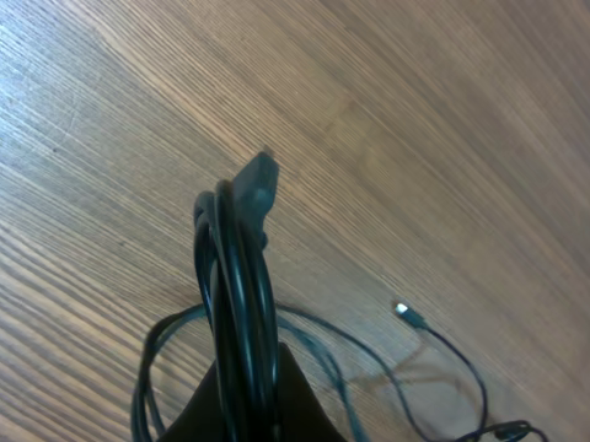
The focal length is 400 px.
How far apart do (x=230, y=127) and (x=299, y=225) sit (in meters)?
0.086

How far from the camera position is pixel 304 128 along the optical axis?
0.984ft

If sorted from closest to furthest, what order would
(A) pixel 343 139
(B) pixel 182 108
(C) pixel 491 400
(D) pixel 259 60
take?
(B) pixel 182 108, (D) pixel 259 60, (A) pixel 343 139, (C) pixel 491 400

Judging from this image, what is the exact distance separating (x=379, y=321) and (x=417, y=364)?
55 millimetres

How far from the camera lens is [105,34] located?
0.239 m

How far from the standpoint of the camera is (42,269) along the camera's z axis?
222 mm

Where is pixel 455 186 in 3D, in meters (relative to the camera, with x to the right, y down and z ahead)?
(0.140, -0.031, 0.365)

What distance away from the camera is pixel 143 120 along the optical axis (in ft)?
0.816

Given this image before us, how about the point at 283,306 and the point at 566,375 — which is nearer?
the point at 283,306

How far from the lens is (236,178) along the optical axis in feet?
0.863

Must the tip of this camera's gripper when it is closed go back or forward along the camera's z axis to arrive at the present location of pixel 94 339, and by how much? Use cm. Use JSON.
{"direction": "forward", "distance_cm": 13.9}

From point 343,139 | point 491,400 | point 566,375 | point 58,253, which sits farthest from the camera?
point 566,375

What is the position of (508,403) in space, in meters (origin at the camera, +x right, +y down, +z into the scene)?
(0.199, 0.172, 0.391)

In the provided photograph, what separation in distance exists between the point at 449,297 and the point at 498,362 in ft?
0.289

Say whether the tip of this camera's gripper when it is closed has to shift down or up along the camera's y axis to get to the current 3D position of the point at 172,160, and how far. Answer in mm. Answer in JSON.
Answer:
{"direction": "up", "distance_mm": 74}

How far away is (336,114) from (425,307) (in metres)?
0.178

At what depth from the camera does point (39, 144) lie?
8.75 inches

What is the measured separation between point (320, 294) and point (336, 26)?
20.8 centimetres

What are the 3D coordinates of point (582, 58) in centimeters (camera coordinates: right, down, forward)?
(30.1, -17.2, 44.7)

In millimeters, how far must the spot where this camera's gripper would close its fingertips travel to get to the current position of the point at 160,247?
176

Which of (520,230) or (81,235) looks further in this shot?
(520,230)

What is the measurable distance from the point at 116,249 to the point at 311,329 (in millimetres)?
151

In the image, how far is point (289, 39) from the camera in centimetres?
29.6

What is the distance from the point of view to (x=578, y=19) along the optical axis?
0.444 m

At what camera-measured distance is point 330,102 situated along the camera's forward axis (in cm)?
31.1

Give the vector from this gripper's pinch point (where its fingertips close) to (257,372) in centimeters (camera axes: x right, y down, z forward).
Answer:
(0.3, -0.6, -2.2)

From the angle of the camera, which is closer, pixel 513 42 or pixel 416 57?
pixel 416 57
